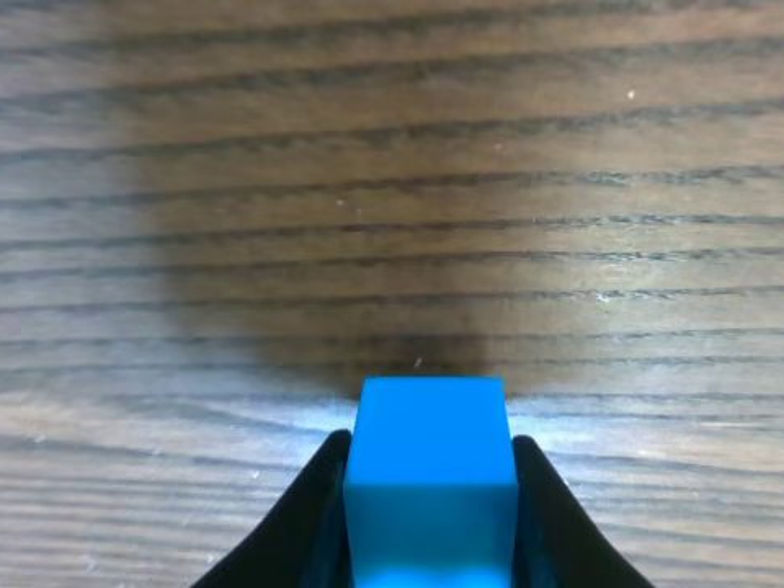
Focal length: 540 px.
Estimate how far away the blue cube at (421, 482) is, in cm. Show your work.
True size: about 2.5 cm
Edges: (345, 482), (516, 482)
Size in the image = 516 - 345 = 171 px
Depth = focal length * true size / size in the image = 540 * 2.5 / 171 = 7.9 cm
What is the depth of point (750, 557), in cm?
13.7
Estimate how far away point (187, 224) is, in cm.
9.5
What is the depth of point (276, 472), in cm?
12.2
